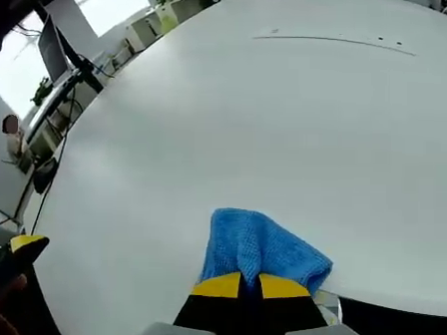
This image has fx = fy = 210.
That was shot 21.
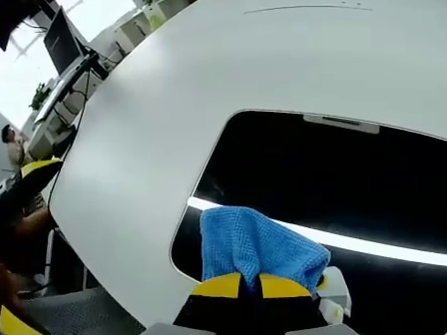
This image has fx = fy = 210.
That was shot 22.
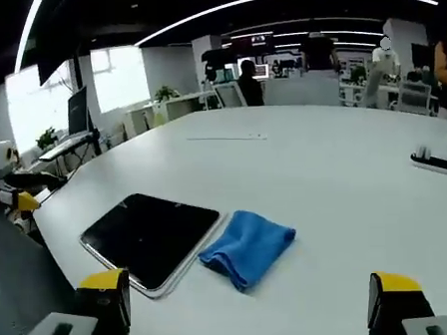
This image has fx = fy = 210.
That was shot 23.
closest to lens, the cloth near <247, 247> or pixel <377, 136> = cloth near <247, 247>
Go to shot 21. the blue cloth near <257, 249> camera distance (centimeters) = 11
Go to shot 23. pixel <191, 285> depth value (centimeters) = 20
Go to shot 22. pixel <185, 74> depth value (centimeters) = 32
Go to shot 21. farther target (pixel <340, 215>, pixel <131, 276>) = pixel <131, 276>
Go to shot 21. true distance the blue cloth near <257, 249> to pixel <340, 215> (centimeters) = 7
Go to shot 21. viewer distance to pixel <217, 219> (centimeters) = 13
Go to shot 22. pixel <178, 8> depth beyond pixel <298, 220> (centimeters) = 287
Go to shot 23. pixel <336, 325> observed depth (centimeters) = 12
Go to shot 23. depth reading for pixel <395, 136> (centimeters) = 50
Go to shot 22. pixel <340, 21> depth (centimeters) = 26
